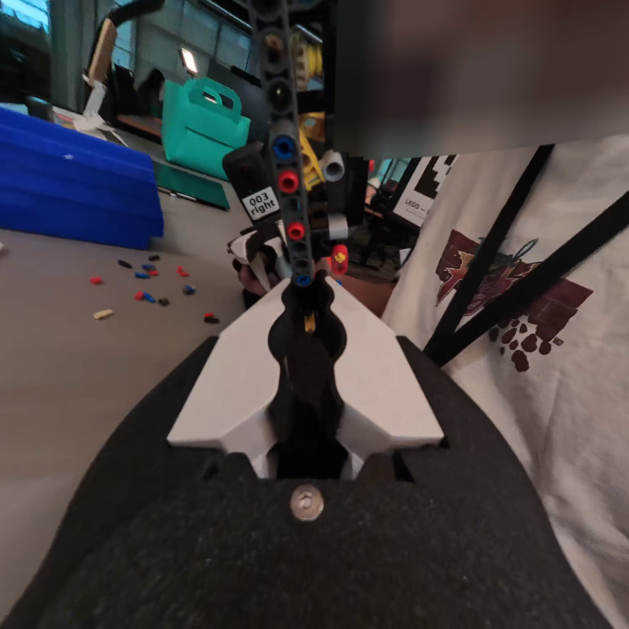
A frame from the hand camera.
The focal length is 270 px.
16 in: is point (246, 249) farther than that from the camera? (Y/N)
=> N
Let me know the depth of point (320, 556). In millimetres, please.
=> 44 mm
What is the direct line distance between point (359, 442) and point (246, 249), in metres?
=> 0.197 m
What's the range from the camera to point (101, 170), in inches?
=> 12.6 in
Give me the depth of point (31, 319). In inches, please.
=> 9.1 in
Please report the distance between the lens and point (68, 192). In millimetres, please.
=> 323 mm
